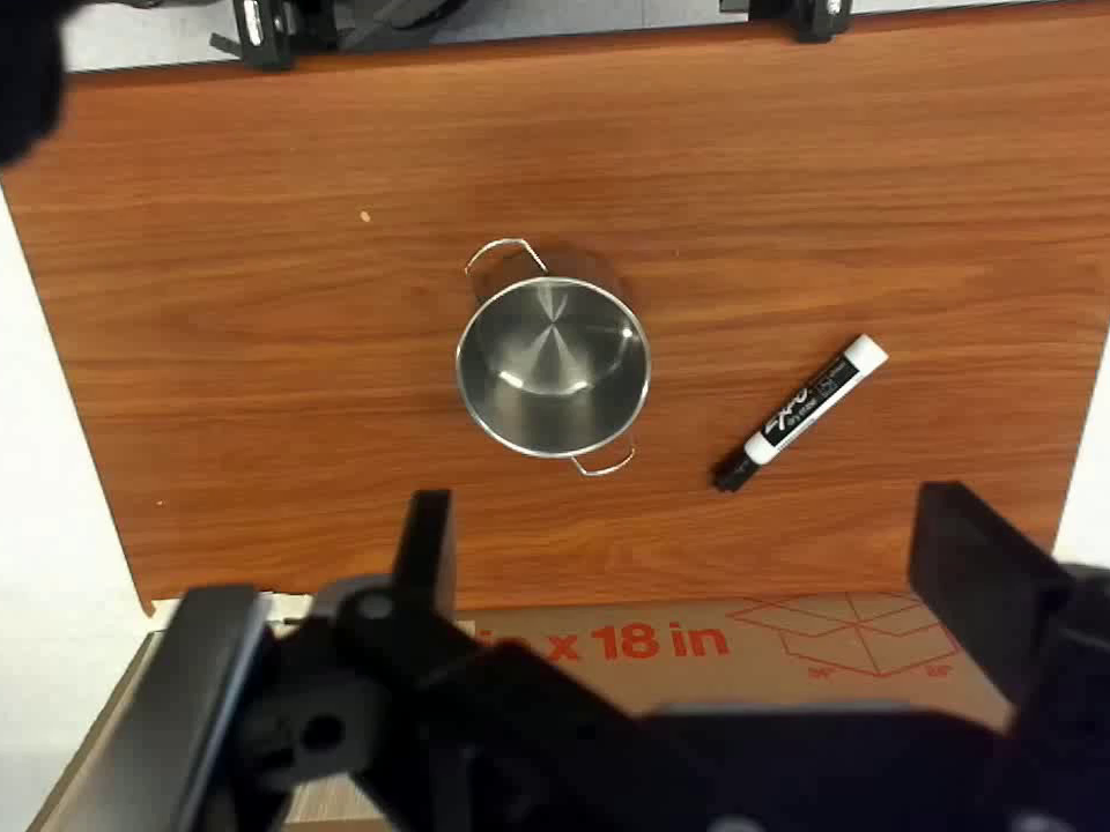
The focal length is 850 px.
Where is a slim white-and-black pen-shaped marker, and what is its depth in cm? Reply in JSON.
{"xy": [803, 413], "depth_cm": 49.4}
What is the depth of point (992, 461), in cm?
51.3
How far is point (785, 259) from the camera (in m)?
0.457
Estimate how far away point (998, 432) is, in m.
0.504
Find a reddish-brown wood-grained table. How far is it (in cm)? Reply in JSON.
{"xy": [239, 346], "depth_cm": 48.2}
